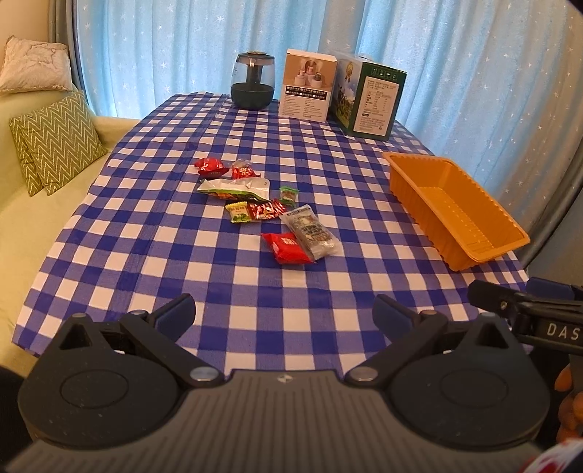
Operator: Ranking the empty orange tray @ <455, 207> and the red packet @ <288, 248> by distance from the camera, which comes out farther? Reply in plain English.
Robot: the empty orange tray
Operator: Would pixel <332, 299> be farther from the viewpoint than the white-green bag @ <235, 187>? Yes or no?
Robot: No
Operator: I need to know: is the blue checked tablecloth @ <146, 233> over 20 in from the camera? Yes or no?
Robot: No
Operator: Is the white box @ <307, 86> more distant from the camera than 50 in? Yes or no?
Robot: No
Operator: Which of these is closer to the viewer: pixel <159, 277> or the green box @ <367, 96>? Reply in plain English.
Robot: Pixel <159, 277> is nearer the lens.
Operator: Identify whichever of pixel <104, 281> and pixel <339, 80> lies farther from the camera. Reply in plain English.
Robot: Farther: pixel <339, 80>
Operator: What's the z-distance of pixel <460, 182> from the camera? Reply in plain English.
Robot: Close to 19.4 in.
Operator: How far does the red packet @ <288, 248> sit from pixel <339, 80>? Reply in plain English.
Robot: approx 23.0 in
